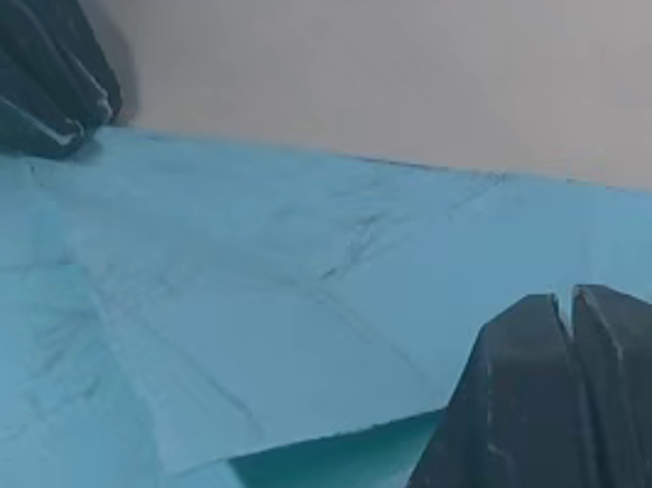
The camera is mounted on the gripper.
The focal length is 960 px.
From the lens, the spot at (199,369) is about 98 millimetres away.
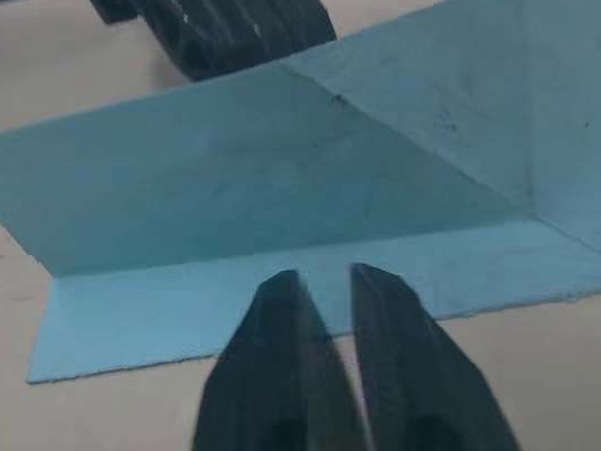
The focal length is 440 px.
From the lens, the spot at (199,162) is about 96 millimetres away.
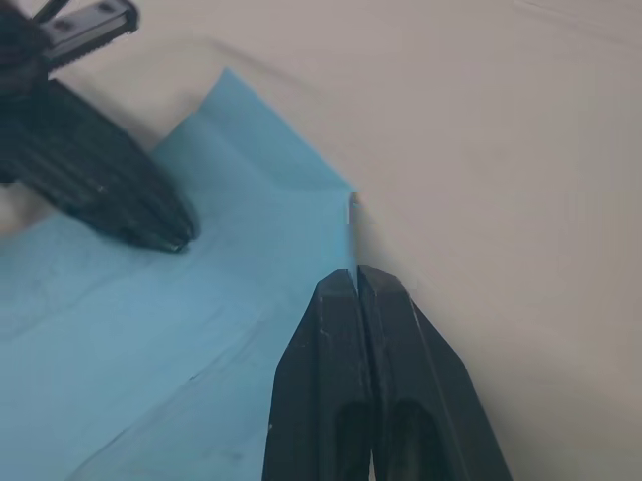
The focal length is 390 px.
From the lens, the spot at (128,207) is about 129 millimetres away.
